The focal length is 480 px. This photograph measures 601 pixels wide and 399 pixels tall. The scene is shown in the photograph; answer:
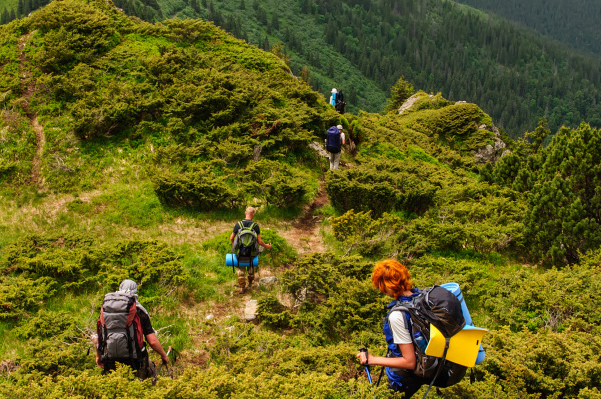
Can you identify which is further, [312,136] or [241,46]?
[241,46]

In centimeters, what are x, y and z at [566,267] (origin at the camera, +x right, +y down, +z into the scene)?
(602, 156, 1148)

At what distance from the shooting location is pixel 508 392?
6.07 m

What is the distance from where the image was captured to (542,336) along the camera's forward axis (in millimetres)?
7134

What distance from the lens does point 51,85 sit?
17634mm

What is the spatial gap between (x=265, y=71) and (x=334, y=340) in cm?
1518

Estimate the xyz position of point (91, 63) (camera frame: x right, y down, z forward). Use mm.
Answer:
(-8625, -5589, 18895)

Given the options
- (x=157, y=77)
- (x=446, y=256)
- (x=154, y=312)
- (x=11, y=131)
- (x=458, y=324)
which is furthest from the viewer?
(x=157, y=77)

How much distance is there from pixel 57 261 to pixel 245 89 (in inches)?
407

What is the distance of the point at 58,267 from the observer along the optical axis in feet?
34.9

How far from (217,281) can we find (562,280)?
730 centimetres

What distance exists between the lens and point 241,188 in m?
14.7

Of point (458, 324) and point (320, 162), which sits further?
point (320, 162)

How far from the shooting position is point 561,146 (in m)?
15.1

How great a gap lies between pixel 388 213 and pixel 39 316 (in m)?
9.22

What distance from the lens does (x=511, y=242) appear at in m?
13.1

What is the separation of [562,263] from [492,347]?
6.35m

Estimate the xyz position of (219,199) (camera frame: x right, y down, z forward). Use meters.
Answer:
(-2.47, 0.00, 14.11)

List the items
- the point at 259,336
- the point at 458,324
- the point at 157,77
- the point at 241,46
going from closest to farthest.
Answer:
the point at 458,324
the point at 259,336
the point at 157,77
the point at 241,46

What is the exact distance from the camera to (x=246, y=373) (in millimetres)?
6340

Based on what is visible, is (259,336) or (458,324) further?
(259,336)

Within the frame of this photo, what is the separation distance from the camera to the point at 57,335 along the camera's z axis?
870 cm

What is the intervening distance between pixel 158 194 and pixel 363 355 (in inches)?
403
